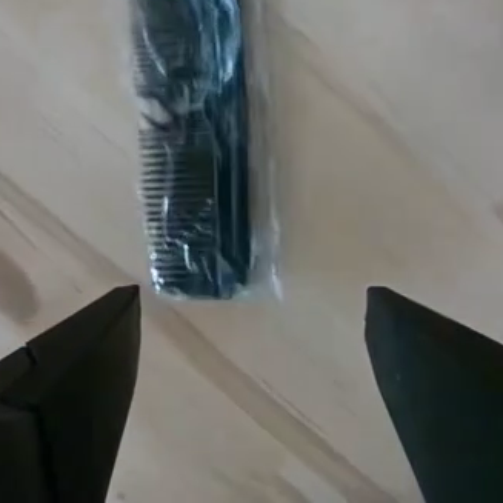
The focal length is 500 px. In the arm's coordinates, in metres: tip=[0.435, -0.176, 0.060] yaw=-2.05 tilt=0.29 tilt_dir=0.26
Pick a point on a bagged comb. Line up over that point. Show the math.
Bagged comb: at (202, 131)
Spot straight below the gripper: (276, 277)
Gap right in the picture ≈ -0.021 m
Gap up in the picture ≈ 0.043 m
Picture right, in the arm's axes = (cos(yaw), sin(yaw)) = (cos(-2.05), sin(-2.05)) = (-0.461, -0.887)
Picture up, in the arm's axes = (-sin(yaw), cos(yaw)) = (0.887, -0.461)
Move = gap right × picture right + gap up × picture up = -0.021 × (-0.461, -0.887) + 0.043 × (0.887, -0.461) = (0.048, -0.001) m
New position = tip + move = (0.435, -0.176) + (0.048, -0.001) = (0.483, -0.177) m
Distance to move = √(0.048² + (-0.001)²) = 0.048 m
Lined up before the move (within 0.02 m)? 0.048 ≥ 0.02, so no
